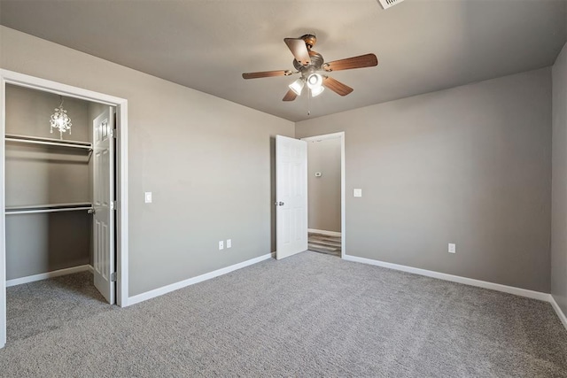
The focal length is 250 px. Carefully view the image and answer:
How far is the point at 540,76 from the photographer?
2695mm

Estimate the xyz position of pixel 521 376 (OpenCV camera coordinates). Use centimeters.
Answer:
(155, 123, 164)

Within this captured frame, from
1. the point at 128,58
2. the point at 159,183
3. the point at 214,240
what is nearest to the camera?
the point at 128,58

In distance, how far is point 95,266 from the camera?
10.3ft

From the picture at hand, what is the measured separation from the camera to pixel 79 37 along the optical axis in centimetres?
210

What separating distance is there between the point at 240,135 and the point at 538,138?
11.8 ft

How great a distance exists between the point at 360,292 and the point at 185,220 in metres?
2.28

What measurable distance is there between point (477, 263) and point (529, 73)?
7.29ft

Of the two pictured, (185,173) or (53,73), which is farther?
(185,173)

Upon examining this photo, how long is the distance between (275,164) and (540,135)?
3385 millimetres

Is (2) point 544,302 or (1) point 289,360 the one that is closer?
(1) point 289,360

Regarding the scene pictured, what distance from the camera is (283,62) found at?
99.4 inches

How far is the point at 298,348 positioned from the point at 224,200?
2.20m

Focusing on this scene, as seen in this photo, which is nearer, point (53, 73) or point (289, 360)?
point (289, 360)

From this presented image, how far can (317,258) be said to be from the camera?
426cm

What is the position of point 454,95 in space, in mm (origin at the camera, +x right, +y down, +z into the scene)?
(2183, -1202, 3215)

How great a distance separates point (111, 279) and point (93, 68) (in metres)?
2.12

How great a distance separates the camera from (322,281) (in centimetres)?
328

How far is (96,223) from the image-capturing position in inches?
123

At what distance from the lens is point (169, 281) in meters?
2.99

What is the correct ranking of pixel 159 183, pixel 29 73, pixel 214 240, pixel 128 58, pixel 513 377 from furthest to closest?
pixel 214 240 > pixel 159 183 > pixel 128 58 > pixel 29 73 > pixel 513 377

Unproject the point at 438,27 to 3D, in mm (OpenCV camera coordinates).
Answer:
(1235, -1288, 2006)

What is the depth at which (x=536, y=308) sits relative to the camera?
253 cm
